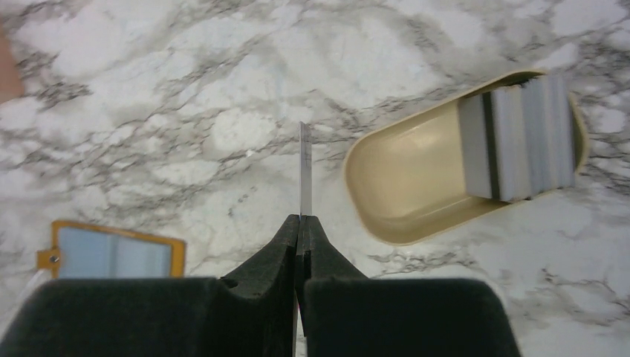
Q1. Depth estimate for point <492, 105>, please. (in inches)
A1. About 9.6 in.

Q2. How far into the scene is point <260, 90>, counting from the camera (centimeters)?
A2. About 32.0 cm.

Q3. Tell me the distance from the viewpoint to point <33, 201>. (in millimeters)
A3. About 370 mm.

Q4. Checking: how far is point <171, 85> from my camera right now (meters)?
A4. About 0.332 m.

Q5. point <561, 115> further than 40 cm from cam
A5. No.

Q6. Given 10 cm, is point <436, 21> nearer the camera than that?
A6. No.

